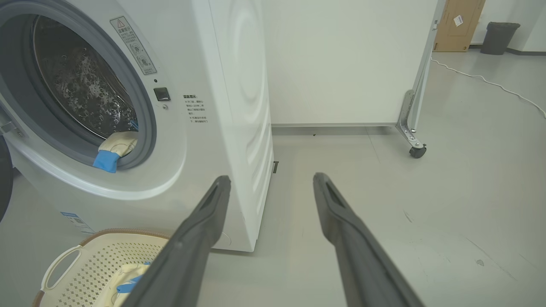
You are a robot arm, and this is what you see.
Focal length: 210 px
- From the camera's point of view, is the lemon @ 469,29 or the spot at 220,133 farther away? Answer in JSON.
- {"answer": null}
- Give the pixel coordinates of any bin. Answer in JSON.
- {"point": [497, 38]}
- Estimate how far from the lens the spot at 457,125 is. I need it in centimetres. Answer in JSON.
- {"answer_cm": 105.3}
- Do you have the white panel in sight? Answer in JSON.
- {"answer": true}
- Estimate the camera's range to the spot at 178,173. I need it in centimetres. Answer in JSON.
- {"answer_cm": 42.3}
